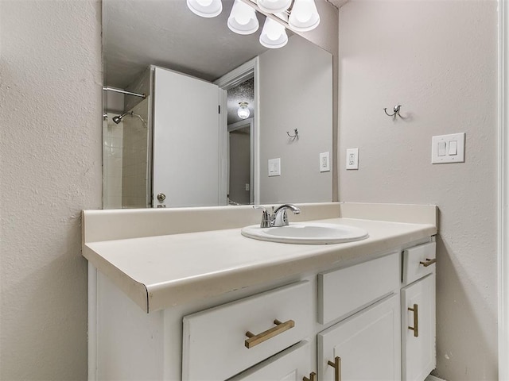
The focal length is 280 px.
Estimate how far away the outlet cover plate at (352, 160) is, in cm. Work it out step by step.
Endpoints: (352, 148), (352, 170)
Actual size ~ 11.6 cm
Size in the image = 170 - 148 = 22 px
Depth = focal length * actual size / size in the image = 280 * 11.6 / 22 = 147.6 cm
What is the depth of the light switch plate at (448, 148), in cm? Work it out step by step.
Endpoints: (431, 148), (465, 148)
Actual size ~ 13.7 cm
Size in the image = 465 - 431 = 34 px
Depth = focal length * actual size / size in the image = 280 * 13.7 / 34 = 112.8 cm
